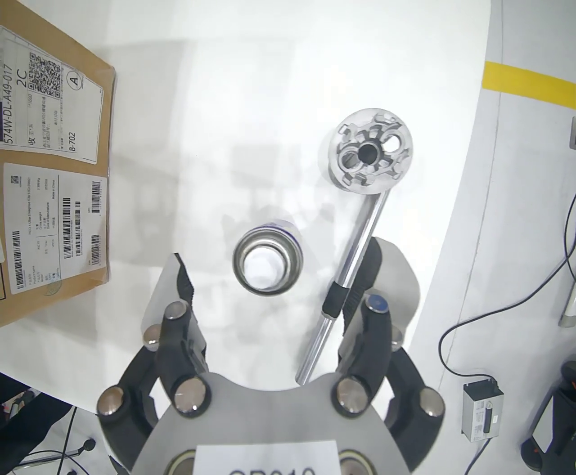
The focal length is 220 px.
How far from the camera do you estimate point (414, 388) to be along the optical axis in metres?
0.069

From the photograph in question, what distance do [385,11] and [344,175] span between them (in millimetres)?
174

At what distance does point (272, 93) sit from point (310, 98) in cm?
3.7

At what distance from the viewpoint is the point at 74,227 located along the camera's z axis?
21.2cm

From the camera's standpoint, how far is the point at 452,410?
2.701ft

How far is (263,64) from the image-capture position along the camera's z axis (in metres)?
0.201

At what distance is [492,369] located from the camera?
781 millimetres

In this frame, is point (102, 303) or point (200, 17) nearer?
point (200, 17)

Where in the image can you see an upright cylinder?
[267, 260]

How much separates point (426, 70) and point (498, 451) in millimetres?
1533

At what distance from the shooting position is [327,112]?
0.203m

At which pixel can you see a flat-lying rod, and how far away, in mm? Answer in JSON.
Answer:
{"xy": [355, 253], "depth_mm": 207}

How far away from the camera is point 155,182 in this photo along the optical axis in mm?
236

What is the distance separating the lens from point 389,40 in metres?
0.185

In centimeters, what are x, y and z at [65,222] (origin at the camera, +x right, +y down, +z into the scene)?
(-20.5, -1.7, 20.2)

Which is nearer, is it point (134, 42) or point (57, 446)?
point (134, 42)

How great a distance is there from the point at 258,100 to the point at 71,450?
2.251 m

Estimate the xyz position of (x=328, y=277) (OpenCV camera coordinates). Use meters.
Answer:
(0.051, 0.041, 0.232)
